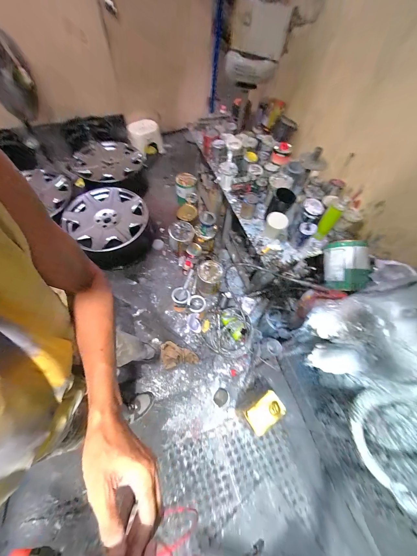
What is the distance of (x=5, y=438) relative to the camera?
20.8cm

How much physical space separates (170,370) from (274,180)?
119.0 cm

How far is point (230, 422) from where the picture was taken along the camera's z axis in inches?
45.19

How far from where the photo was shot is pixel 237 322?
134.0 cm

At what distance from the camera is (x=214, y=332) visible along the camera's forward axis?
1347 millimetres

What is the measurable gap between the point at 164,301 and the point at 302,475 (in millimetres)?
1201

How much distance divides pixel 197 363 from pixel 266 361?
41.6 centimetres

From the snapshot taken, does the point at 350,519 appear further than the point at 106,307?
Yes

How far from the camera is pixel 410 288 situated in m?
0.470

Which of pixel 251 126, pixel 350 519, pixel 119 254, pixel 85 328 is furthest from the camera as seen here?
pixel 119 254

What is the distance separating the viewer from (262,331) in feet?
4.403

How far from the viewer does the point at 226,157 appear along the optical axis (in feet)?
3.852

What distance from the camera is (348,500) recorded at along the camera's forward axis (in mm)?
916

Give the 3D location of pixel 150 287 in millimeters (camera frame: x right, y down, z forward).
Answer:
(-412, 68, 1494)

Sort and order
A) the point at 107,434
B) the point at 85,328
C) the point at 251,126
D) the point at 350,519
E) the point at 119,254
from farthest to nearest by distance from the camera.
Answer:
1. the point at 119,254
2. the point at 251,126
3. the point at 350,519
4. the point at 85,328
5. the point at 107,434

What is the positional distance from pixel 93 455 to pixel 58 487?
1270mm

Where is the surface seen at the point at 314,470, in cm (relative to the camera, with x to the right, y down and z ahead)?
(52.7, 95.8, 105.0)

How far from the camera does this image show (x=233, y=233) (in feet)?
5.173

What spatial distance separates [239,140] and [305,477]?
181.9cm

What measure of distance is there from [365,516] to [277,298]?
3.147ft

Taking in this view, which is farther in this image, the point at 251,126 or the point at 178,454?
the point at 251,126

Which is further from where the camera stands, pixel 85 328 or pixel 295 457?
pixel 295 457

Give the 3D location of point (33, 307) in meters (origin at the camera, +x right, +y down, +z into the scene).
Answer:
(-0.209, 0.036, 0.251)
